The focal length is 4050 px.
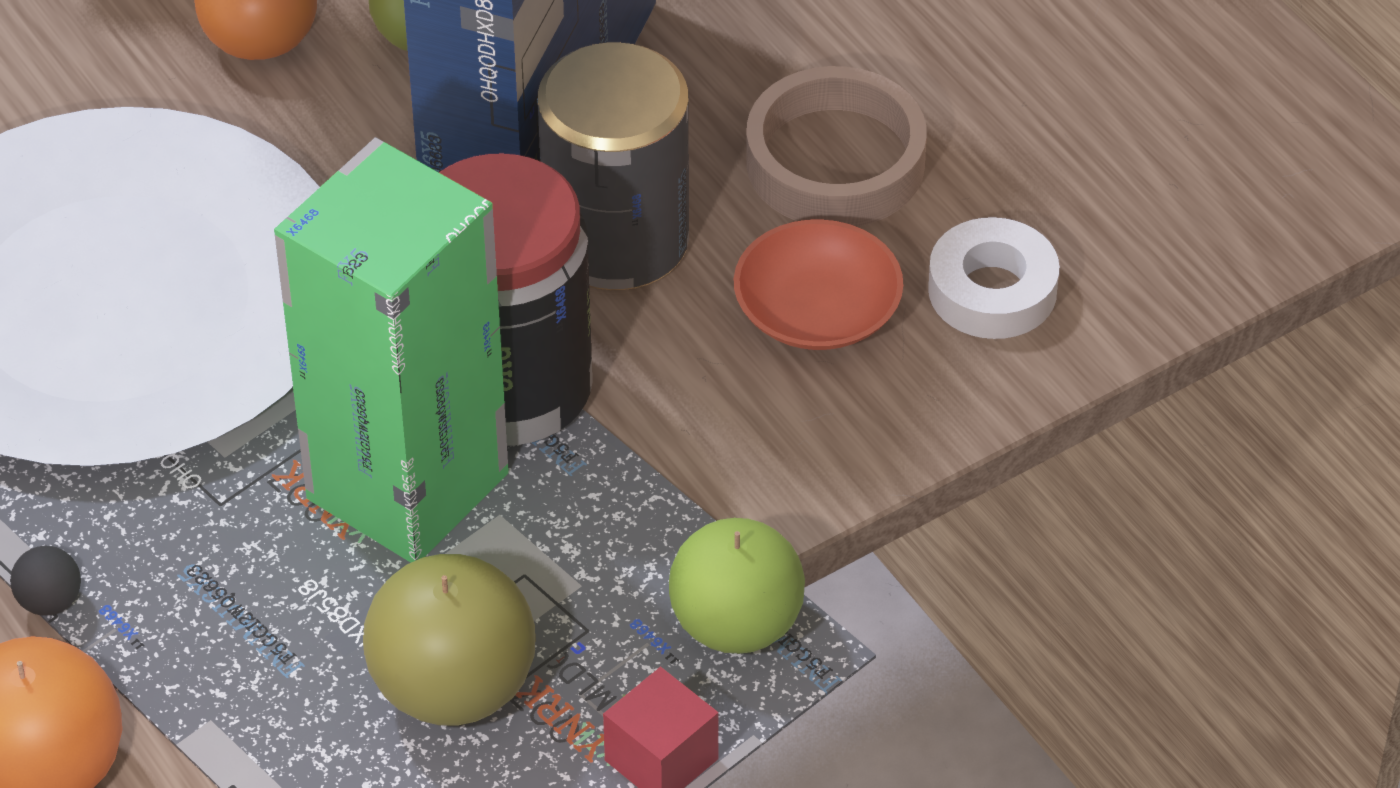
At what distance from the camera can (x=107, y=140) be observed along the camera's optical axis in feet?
6.867

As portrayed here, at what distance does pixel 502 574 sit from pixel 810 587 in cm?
115.4

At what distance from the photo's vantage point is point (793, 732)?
2.906m

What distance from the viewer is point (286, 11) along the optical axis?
2.115 metres

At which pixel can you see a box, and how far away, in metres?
(395, 348), 1.809 metres

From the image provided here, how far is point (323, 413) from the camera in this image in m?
1.890

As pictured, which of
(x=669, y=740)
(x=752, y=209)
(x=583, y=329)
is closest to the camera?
(x=669, y=740)

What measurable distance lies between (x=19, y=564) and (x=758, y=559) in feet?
1.138

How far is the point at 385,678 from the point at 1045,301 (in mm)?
406

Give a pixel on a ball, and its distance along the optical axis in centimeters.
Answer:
[45, 580], 188.8 centimeters

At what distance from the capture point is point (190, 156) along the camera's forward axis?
208.7 cm

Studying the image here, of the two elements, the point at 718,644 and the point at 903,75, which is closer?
the point at 718,644

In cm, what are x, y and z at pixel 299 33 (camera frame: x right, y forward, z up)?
(-21.1, 212.9, 19.0)

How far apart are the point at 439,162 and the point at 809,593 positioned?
39.96 inches

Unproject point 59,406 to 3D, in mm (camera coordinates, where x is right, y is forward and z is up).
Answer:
(-314, 1986, -6)

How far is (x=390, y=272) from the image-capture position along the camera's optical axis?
1.790m

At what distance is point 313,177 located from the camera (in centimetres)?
209.7

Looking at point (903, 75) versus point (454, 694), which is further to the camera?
point (903, 75)

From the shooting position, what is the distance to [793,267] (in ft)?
6.725
